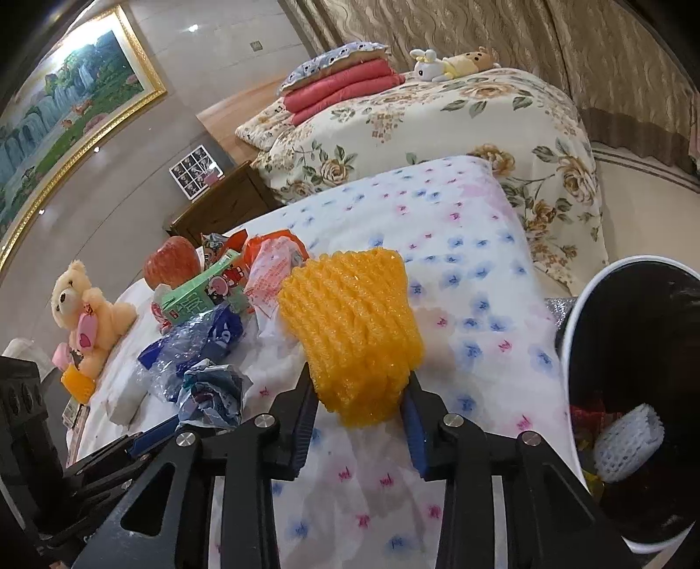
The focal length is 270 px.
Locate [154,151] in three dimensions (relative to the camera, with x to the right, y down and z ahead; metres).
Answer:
(-1.163, -0.862, 1.046)

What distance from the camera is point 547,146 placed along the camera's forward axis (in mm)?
461

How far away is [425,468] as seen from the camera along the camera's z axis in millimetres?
65

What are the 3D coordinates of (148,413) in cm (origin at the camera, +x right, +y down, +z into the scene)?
(-21.1, 11.5, 19.6)

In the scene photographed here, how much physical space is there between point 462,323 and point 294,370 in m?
0.10

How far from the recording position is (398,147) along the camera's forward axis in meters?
0.76

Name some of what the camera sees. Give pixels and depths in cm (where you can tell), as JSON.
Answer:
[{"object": "flowered bed", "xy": [438, 118], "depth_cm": 62.3}, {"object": "white foam net", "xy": [628, 442]}, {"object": "black-lined white bin", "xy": [635, 394]}, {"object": "orange foam fruit net", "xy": [352, 333]}, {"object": "teddy bear", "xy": [85, 307]}]

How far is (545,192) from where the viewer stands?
1.743 ft

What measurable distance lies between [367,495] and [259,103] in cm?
193.1

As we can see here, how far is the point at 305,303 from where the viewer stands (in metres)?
0.12

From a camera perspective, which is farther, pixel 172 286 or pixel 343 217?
pixel 172 286

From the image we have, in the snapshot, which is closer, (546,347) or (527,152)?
(546,347)

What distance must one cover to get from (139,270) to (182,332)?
152.3cm

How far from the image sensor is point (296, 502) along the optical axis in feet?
0.34

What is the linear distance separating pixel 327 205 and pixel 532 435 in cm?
29.3

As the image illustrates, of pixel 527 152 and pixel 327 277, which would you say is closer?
pixel 327 277

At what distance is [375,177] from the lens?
0.30 meters

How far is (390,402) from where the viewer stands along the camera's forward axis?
0.341 ft
